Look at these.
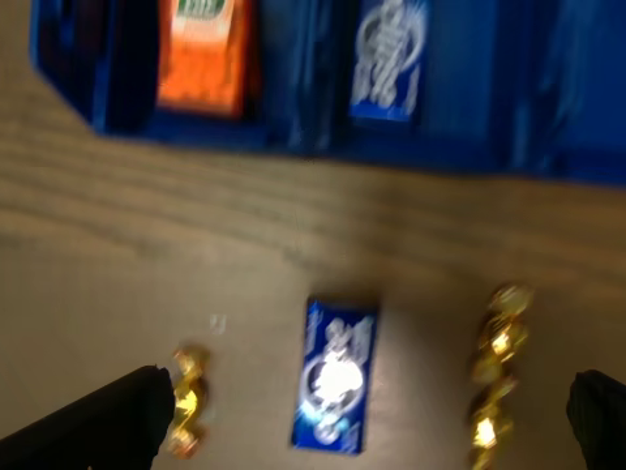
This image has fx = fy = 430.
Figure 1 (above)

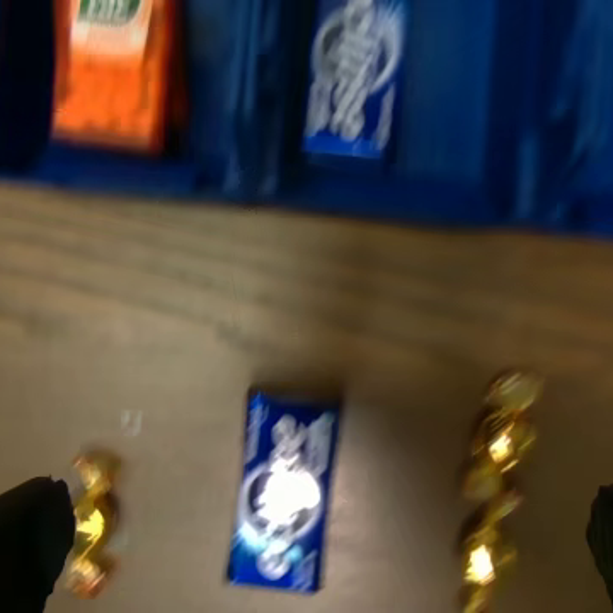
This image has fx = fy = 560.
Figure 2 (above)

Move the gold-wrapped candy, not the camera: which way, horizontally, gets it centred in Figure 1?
Right
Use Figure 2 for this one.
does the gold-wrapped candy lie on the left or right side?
Left
